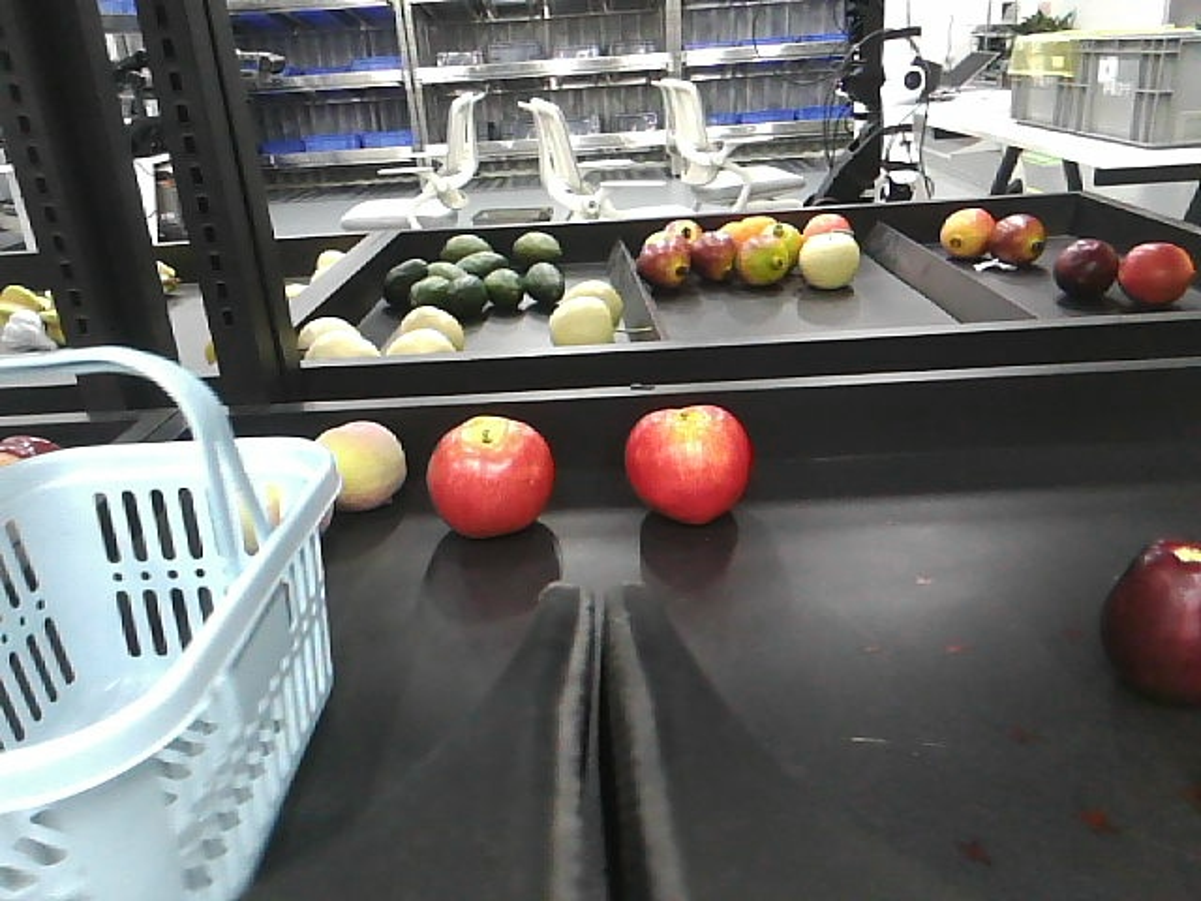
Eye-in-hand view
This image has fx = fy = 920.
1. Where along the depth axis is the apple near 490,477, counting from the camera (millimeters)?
686 millimeters
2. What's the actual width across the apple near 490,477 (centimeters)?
9.7 centimeters
